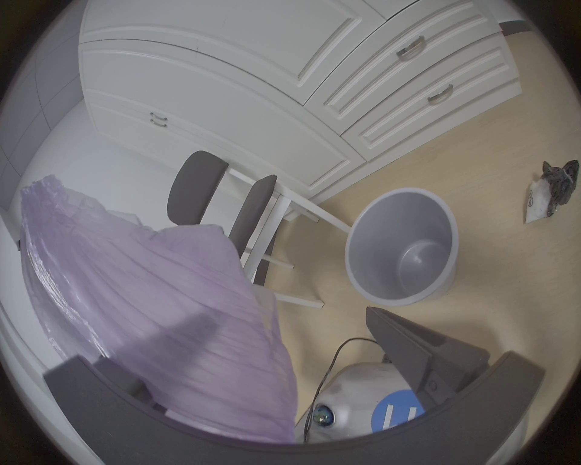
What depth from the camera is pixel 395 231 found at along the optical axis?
1.199ft

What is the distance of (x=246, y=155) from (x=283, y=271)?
2.485 ft

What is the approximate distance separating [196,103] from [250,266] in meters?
0.703

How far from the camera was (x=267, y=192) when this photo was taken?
16.55 inches

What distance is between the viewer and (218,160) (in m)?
0.662

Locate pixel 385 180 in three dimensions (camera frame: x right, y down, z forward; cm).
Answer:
(41.5, -22.8, 60.1)

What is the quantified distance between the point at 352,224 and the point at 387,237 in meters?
0.313

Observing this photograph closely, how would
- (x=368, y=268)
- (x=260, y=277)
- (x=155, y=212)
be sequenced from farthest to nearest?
(x=260, y=277)
(x=155, y=212)
(x=368, y=268)

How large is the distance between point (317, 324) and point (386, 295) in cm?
43.8

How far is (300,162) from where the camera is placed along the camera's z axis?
28.21 inches

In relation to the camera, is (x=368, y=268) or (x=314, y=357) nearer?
(x=368, y=268)

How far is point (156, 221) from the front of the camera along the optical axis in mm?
868

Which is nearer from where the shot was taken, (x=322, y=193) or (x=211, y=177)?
(x=211, y=177)

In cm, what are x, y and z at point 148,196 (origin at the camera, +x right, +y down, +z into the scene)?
(-99.3, -25.8, 84.6)

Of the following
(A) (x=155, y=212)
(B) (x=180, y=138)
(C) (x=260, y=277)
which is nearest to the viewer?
(B) (x=180, y=138)

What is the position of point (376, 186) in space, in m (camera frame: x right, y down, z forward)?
(0.386, -0.207, 0.638)

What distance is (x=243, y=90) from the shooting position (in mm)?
434

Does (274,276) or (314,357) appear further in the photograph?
(274,276)

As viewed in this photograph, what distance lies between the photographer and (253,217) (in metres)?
0.426

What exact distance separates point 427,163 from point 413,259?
0.374m

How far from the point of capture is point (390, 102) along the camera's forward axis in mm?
371

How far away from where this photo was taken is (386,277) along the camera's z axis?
0.388m

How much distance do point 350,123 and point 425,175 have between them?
33.5 centimetres
